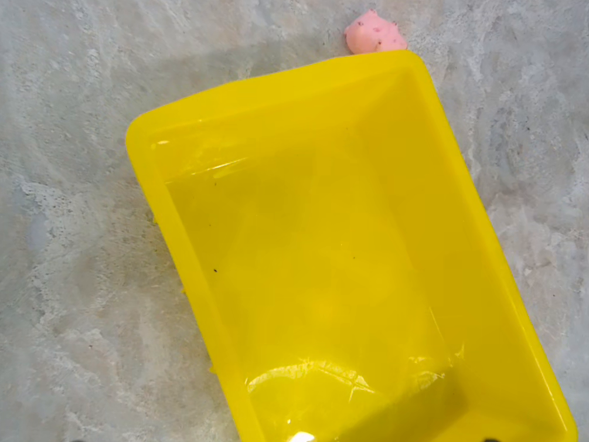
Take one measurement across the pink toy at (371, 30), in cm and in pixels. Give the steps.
Physical size ≈ 3.9 cm
Endpoints: (345, 34), (397, 28)
Apparent size = √((397 − 345)² + (34 − 28)²) = 52 px
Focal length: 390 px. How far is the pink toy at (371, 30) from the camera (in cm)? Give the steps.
Distance from the camera = focal length × physical size ÷ apparent size = 390 × 3.9 ÷ 52 = 29.2 cm
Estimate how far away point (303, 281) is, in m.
0.263
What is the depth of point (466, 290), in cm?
25.2
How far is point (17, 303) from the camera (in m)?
0.212
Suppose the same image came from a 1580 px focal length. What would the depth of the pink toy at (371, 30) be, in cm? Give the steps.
Distance from the camera = focal length × physical size ÷ apparent size = 1580 × 3.9 ÷ 52 = 118.5 cm
